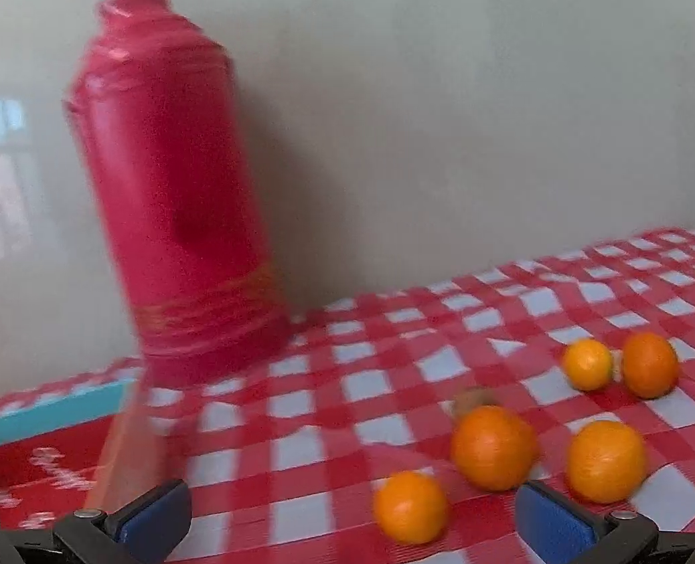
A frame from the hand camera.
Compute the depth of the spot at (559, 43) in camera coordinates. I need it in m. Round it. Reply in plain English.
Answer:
About 0.52 m from the camera.
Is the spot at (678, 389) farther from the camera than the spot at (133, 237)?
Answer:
Nope.
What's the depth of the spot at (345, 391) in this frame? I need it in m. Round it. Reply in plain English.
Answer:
Roughly 0.34 m from the viewpoint.
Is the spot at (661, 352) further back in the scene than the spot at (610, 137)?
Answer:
Nope.
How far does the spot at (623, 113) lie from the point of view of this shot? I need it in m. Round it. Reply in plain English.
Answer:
The depth is 0.54 m.
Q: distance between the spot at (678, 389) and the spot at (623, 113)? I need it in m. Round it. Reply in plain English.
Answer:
My estimate is 0.43 m.
